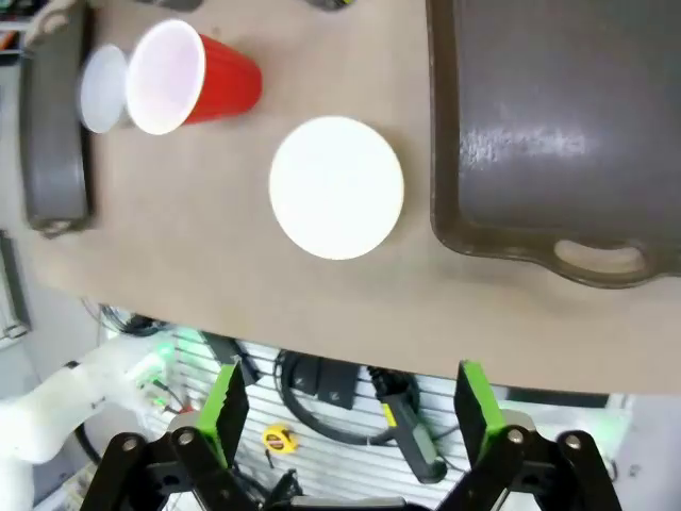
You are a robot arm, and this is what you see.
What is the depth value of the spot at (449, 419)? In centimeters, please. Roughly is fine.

53 cm from the camera.

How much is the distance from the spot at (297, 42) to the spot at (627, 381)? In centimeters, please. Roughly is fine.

I'd say 45 cm.

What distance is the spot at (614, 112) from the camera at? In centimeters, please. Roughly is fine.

Around 23 cm.

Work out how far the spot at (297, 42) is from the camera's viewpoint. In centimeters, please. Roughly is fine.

It's 32 cm away.

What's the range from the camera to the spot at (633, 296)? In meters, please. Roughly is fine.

Approximately 0.27 m.

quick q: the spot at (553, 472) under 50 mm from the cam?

No.

